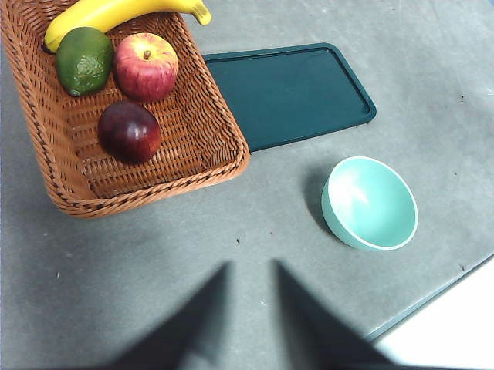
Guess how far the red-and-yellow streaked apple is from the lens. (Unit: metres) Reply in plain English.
Estimated at 0.376 m.
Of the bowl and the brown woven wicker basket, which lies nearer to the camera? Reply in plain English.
That's the brown woven wicker basket.
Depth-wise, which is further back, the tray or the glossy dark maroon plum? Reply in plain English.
The tray is the more distant one.
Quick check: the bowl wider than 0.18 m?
no
